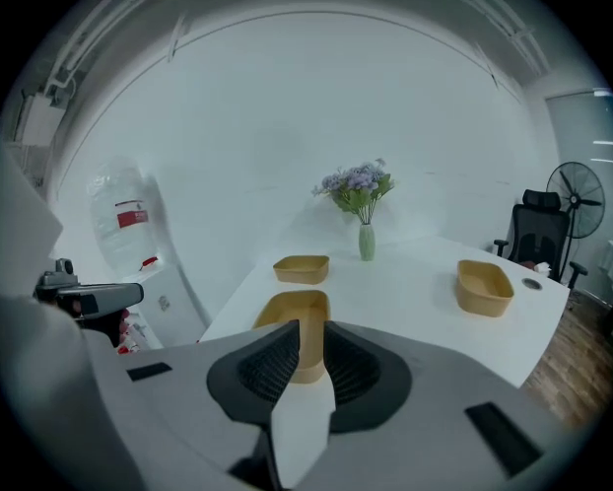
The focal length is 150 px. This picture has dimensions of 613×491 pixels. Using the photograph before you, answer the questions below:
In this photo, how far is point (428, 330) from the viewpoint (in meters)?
0.191

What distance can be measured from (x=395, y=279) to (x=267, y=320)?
339 mm

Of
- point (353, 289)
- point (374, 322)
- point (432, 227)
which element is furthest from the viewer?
point (432, 227)

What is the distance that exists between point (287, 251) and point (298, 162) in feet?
1.184

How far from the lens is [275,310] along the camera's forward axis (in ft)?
0.933

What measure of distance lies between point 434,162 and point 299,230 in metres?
0.722

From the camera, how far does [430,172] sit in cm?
53.5

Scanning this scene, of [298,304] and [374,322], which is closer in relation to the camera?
[374,322]

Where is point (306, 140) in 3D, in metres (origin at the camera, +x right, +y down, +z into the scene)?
(0.001, -0.403, 0.504)

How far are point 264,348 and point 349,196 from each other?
1.418 ft

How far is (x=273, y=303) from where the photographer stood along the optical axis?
28.5 cm

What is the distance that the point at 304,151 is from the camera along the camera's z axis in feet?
1.691

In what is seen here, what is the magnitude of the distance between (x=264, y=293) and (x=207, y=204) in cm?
45.8

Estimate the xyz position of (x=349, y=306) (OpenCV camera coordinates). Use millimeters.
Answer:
(94, 133, 307)

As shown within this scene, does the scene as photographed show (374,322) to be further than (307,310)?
No

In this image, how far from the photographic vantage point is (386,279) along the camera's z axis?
0.376m

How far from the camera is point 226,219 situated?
22.70 inches

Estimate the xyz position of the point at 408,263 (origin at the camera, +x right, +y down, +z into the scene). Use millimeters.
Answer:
(335, 60, 432)

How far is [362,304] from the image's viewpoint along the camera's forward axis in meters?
0.304

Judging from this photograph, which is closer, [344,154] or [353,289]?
[353,289]

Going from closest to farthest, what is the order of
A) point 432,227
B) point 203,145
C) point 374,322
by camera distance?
point 374,322 → point 203,145 → point 432,227

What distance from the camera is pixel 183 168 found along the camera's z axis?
508 millimetres

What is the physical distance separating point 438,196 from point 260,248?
2.859 feet
